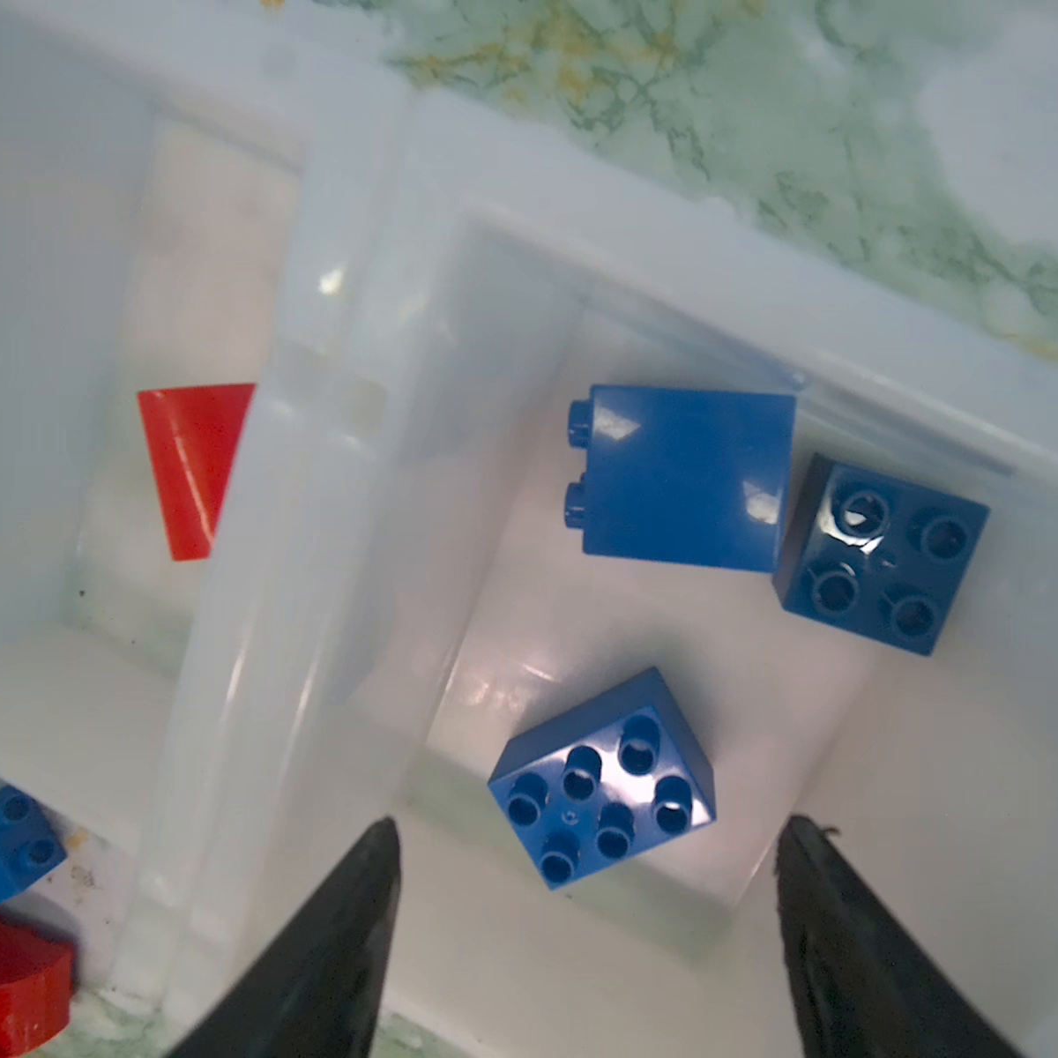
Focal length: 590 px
Swinging the camera to the left, is the small red block seen at <195, 420> lost from view earlier or later than the middle of the current shot? Answer: later
If this photo were printed mirror-reversed across a two-page spread, which page would the small red block seen at <195, 420> be on, left or right? Answer: right
